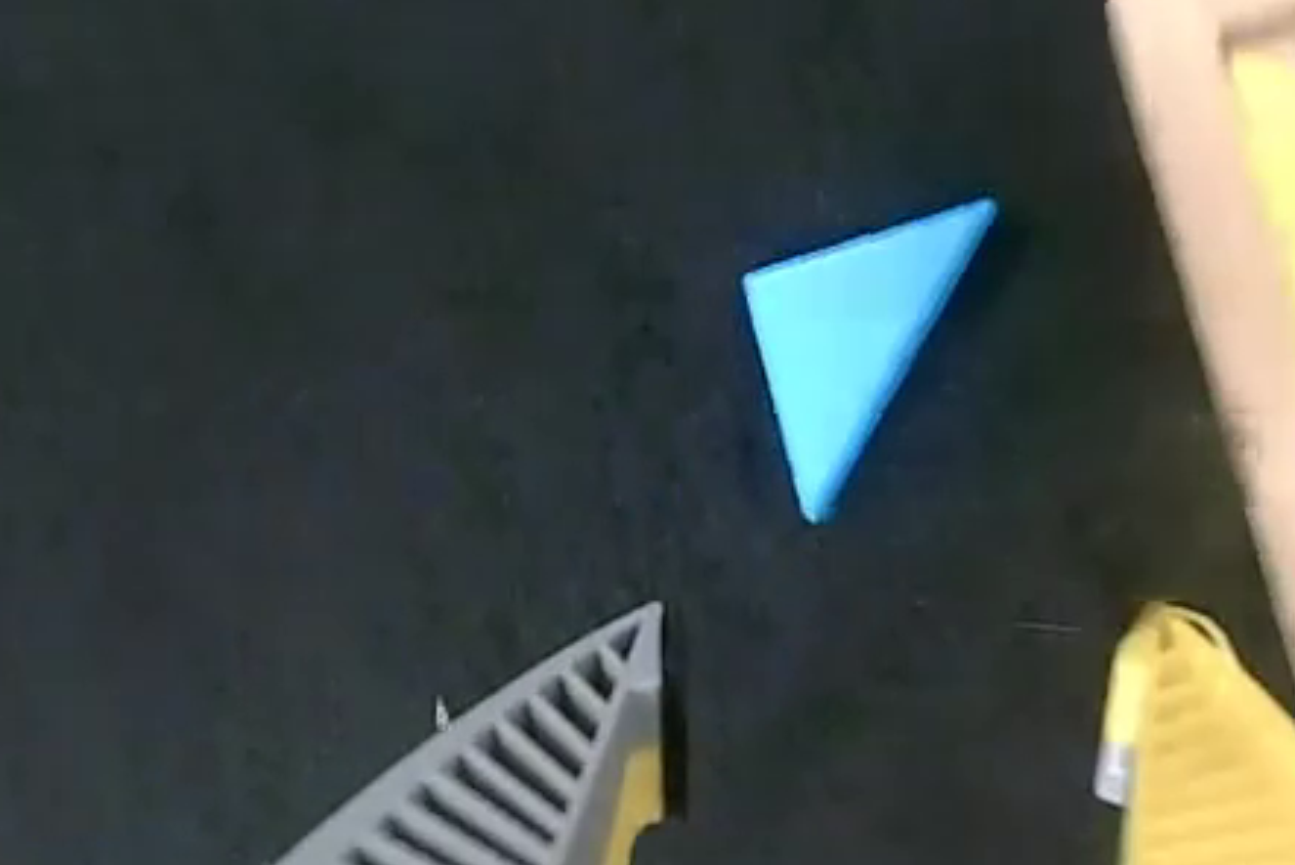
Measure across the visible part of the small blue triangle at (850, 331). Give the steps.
Actual span ≈ 2.4 cm
Edges: (748, 273), (913, 368)
Span in the image = √((913 - 748)² + (368 - 273)²) = 190 px
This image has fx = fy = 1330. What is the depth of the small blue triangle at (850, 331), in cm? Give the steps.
Depth = focal length × actual span / span in the image = 1330 × 2.4 / 190 = 16.8 cm
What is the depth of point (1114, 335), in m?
0.17
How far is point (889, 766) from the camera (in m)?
0.18
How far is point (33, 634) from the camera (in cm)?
20.3
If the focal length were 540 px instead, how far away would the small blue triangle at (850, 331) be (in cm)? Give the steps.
Depth = focal length × actual span / span in the image = 540 × 2.4 / 190 = 6.8 cm
